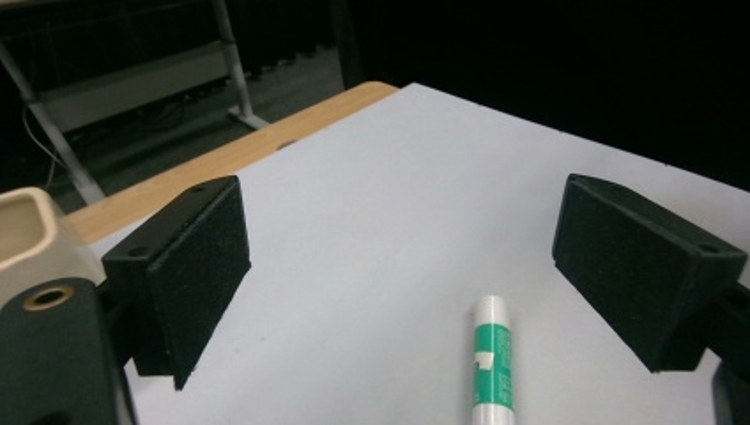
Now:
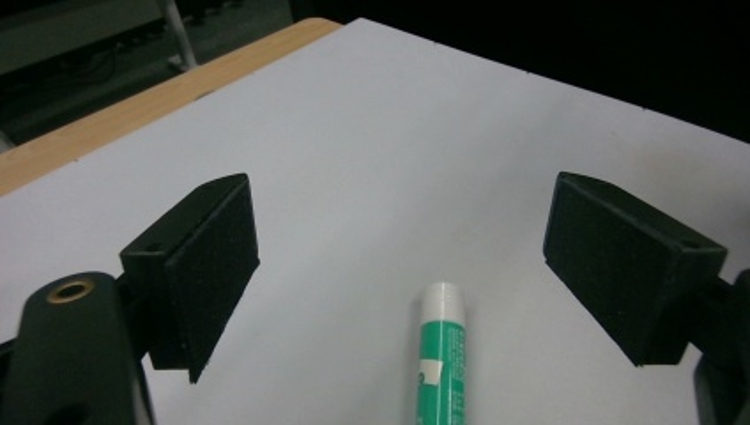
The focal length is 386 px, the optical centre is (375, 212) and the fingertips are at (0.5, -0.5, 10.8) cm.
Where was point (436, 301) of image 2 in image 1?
[487, 309]
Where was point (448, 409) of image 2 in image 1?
[499, 387]
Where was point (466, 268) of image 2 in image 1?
[510, 289]
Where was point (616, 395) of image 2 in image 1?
[645, 398]
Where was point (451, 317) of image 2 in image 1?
[500, 322]
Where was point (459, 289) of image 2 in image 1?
[505, 302]
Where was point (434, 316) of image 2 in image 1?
[485, 320]
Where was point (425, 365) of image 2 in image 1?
[479, 356]
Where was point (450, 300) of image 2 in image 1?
[498, 309]
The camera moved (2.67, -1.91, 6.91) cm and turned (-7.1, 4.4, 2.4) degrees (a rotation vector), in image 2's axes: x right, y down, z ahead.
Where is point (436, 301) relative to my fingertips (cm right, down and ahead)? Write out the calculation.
Same point in image 1: (487, 309)
Lens distortion: small
Without the rotation = (487, 309) rotated by (7.1, -4.4, -2.4) degrees = (456, 254)
Shift in y = 254 − 301 = -47 px
Pixels from centre = 254 − 212 = 42 px
Depth = (focal length × move down − pixels from centre × move ahead) ÷ shift = (386 × (-1.91) − 42 × 6.91) ÷ (-47) = (-737.26 − 290.22) ÷ (-47) = -1027.48 ÷ (-47) = 21.9 cm
Right of the camera = (x − centre x) × depth ÷ focal length = (436 − 375) × 21.9 ÷ 386 = 3.5 cm
Down from the camera = (y − centre y) × depth ÷ focal length = (301 − 212) × 21.9 ÷ 386 = 5.0 cm
Offset = (right, down, depth) − fingertips = (3.5, 5.0, 21.9) − (0.5, -0.5, 10.8) = (3.0, 5.5, 11.1) cm
Between the fingers? no
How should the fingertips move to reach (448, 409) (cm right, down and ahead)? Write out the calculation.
Same point in image 1: (499, 387)
Lens distortion: small
Without the rotation = (499, 387) rotated by (7.1, -4.4, -2.4) degrees = (468, 325)
Shift in y = 325 − 409 = -84 px
Pixels from centre = 325 − 212 = 113 px
Depth = (focal length × move down − pixels from centre × move ahead) ÷ shift = (386 × (-1.91) − 113 × 6.91) ÷ (-84) = (-737.26 − 780.83) ÷ (-84) = -1518.09 ÷ (-84) = 18.1 cm
Right of the camera = (x − centre x) × depth ÷ focal length = (448 − 375) × 18.1 ÷ 386 = 3.4 cm
Down from the camera = (y − centre y) × depth ÷ focal length = (409 − 212) × 18.1 ÷ 386 = 9.2 cm
Offset = (right, down, depth) − fingertips = (3.4, 9.2, 18.1) − (0.5, -0.5, 10.8) = (2.9, 9.7, 7.3) cm
Between the fingers? no
